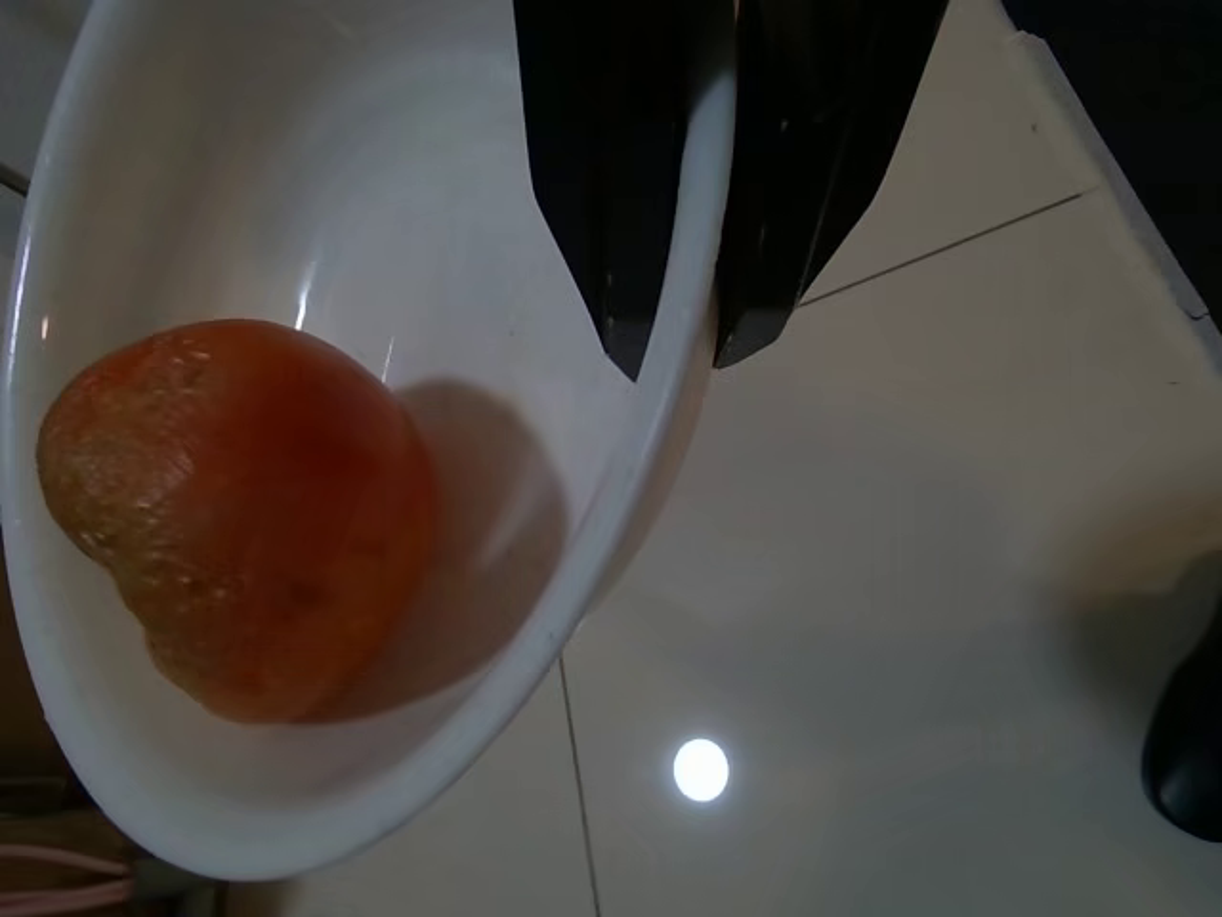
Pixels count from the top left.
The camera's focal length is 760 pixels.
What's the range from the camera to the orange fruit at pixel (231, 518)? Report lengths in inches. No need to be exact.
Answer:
I'd say 4 inches.
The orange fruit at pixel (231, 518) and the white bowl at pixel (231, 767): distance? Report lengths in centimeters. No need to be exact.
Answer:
They're about 4 centimeters apart.
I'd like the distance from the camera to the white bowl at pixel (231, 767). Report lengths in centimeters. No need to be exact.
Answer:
Roughly 12 centimeters.
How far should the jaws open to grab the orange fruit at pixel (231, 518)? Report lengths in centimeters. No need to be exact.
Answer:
I'd estimate 5 centimeters.
